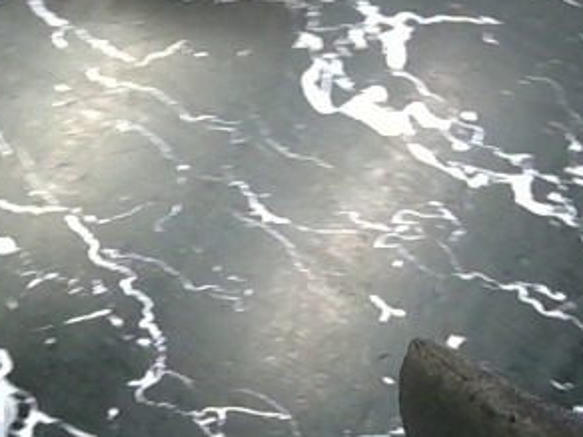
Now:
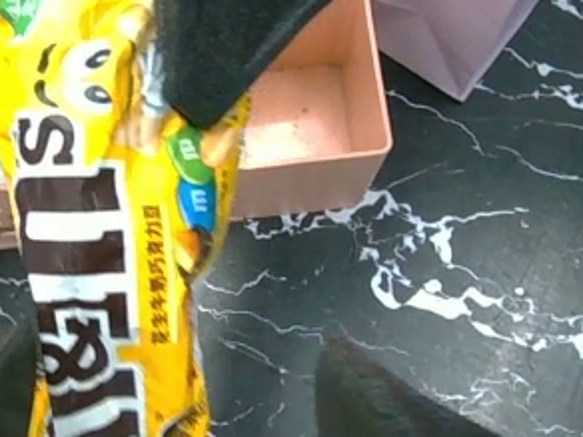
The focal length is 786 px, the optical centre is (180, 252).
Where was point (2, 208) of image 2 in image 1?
out of view
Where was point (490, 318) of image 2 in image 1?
[429, 142]
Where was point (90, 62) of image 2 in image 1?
out of view
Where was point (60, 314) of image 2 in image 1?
moved
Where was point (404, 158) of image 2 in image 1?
out of view
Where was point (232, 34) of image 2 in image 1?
moved
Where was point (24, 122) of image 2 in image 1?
out of view
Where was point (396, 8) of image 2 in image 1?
out of view
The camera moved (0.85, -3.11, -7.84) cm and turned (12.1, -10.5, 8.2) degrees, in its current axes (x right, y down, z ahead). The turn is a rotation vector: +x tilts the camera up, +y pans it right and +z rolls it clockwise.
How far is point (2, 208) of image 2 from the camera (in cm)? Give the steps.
Same point in image 1: out of view, so can't triangulate
Estimated depth ≈ 36.1 cm
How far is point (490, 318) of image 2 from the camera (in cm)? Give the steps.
Same point in image 1: (429, 142)
Lens distortion: small
Without the rotation = (429, 142) rotated by (-12.1, 10.5, -8.2) degrees = (587, 259)
Parallax in x = 587 − 490 = 97 px
Pixels from centre = 587 − 180 = 407 px
Depth = (focal length × move right − pixels from centre × move ahead) / parallax = (786 × 0.85 − 407 × (-7.84)) / 97 = (668.1 − (-3190.88)) / 97 = 3858.98 / 97 = 39.8 cm
